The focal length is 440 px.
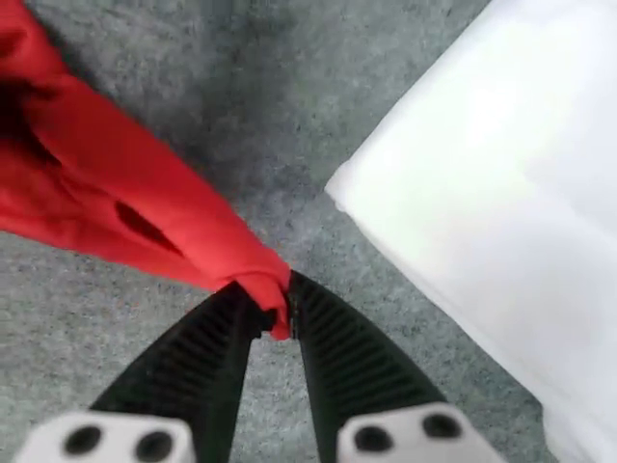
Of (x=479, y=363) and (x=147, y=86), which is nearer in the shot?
(x=147, y=86)

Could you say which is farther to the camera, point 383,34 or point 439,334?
point 439,334

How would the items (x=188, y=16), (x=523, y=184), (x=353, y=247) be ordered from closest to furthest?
(x=523, y=184)
(x=188, y=16)
(x=353, y=247)

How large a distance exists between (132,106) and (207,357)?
0.389ft

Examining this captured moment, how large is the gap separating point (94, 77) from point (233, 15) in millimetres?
60

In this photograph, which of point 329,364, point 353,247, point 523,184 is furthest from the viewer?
point 353,247

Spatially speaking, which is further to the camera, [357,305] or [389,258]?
[357,305]

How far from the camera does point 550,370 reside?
12.9cm

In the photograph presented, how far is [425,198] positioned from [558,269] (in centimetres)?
4.2

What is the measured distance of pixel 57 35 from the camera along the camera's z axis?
6.59 inches

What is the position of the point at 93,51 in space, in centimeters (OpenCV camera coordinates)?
(-8.1, -6.7, 16.9)

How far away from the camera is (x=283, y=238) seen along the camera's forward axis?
19.0 cm

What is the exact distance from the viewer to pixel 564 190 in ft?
0.400

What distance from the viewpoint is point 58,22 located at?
0.545ft

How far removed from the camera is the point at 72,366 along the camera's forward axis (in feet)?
0.698

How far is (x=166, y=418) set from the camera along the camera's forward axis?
0.079 m

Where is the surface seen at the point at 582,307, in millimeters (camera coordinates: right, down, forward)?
(80, 23, 125)

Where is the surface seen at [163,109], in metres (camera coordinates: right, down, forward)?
(-0.056, -0.046, 0.175)

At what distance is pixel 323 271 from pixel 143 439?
0.421 feet

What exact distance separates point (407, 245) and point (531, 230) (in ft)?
0.113

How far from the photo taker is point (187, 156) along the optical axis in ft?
0.592

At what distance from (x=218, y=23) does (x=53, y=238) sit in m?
0.101

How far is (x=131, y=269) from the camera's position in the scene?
19.7cm
